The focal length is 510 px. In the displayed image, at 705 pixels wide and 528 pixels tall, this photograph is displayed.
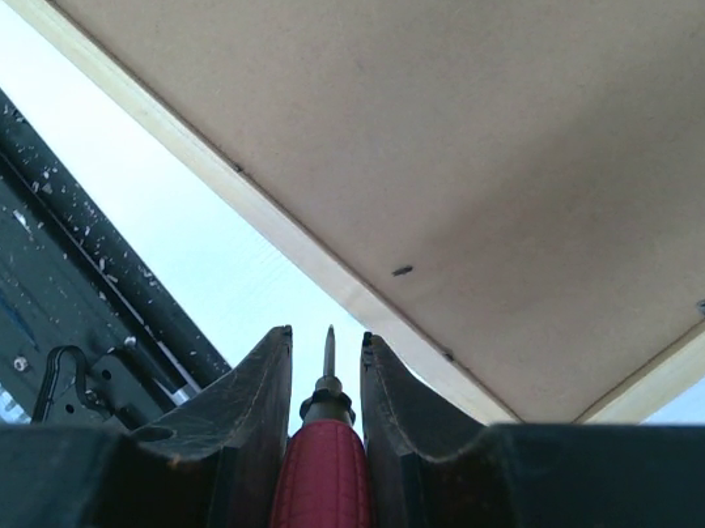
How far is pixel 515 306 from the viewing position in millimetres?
228

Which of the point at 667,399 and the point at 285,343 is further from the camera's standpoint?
the point at 667,399

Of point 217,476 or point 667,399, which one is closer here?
point 217,476

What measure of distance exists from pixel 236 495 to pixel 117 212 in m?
0.242

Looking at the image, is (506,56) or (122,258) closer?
(506,56)

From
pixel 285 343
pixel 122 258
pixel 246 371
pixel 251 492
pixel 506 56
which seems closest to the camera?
pixel 251 492

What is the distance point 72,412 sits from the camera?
0.994ft

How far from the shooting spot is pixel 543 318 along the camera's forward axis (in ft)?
0.742

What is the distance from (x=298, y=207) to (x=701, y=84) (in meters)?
0.165

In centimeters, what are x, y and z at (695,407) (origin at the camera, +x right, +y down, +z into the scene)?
(14.9, 6.2, 22.4)

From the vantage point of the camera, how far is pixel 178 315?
28.2 centimetres

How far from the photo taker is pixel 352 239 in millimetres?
238

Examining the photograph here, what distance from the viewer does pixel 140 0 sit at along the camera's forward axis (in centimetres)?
23.5

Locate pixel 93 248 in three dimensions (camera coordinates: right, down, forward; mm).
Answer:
(-147, -9, 285)

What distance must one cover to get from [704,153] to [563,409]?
0.395 feet

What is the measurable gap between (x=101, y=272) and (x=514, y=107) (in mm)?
233

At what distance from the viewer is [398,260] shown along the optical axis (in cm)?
23.5

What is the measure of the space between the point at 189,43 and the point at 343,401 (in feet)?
0.611

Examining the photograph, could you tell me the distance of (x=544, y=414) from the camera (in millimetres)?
238

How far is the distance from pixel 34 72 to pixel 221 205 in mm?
124

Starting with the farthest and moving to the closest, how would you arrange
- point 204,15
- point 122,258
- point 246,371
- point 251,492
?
point 122,258
point 204,15
point 246,371
point 251,492

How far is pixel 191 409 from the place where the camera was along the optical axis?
3.40 inches

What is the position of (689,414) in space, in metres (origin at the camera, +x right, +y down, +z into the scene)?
(0.147, 0.066, 0.225)
